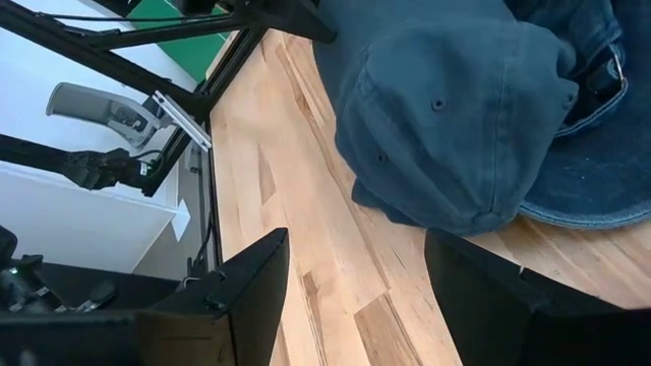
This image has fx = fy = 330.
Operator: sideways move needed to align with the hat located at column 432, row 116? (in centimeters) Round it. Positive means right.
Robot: 4
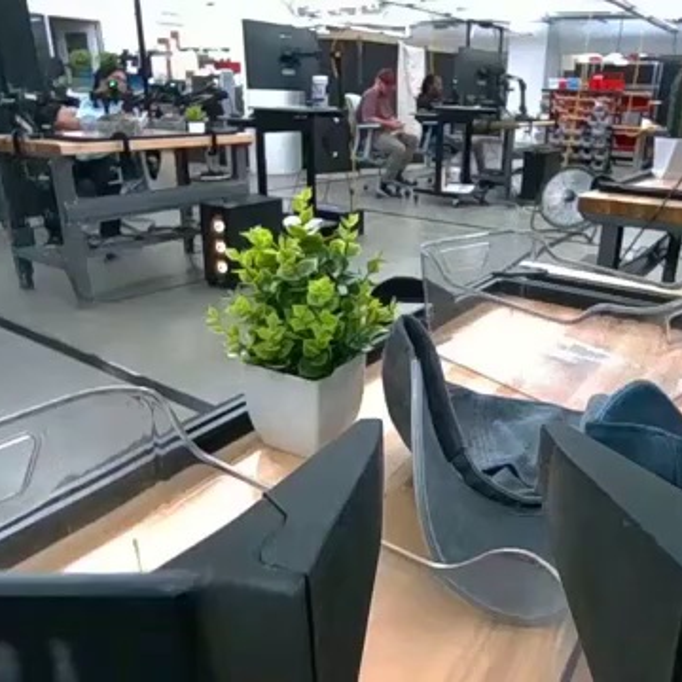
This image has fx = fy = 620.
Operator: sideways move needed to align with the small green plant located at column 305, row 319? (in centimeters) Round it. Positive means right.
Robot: -8
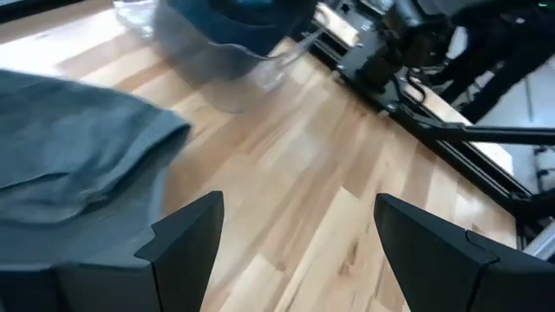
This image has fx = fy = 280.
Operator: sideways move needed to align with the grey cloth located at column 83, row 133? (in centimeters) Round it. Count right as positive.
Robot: -20
